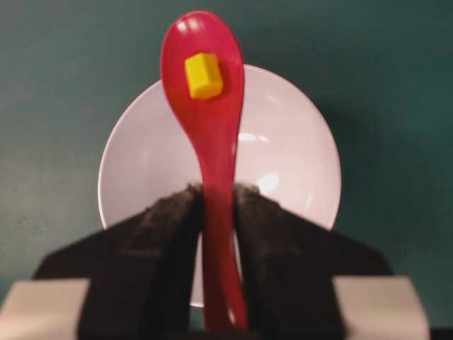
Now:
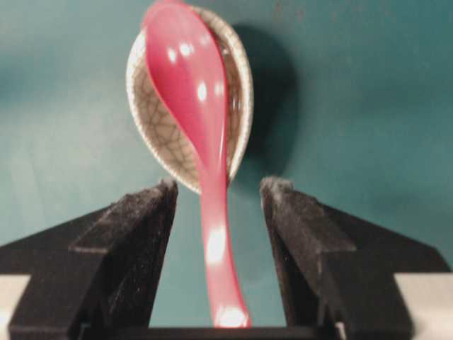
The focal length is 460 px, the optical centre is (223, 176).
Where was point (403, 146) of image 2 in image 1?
out of view
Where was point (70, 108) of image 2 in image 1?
out of view
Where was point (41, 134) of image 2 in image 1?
out of view
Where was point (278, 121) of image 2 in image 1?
out of view
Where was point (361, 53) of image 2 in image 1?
out of view
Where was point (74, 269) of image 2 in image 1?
on the gripper
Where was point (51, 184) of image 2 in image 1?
out of view
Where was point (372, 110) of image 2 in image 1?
out of view
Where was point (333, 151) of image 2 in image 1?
out of view
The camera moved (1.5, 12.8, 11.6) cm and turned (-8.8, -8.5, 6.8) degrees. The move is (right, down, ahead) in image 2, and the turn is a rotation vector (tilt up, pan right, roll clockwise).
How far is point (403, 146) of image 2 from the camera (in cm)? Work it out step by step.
In image 1: out of view, so can't triangulate
Estimated depth ~ 20.9 cm
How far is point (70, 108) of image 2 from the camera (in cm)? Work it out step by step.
In image 1: out of view, so can't triangulate
Estimated depth ~ 27.0 cm
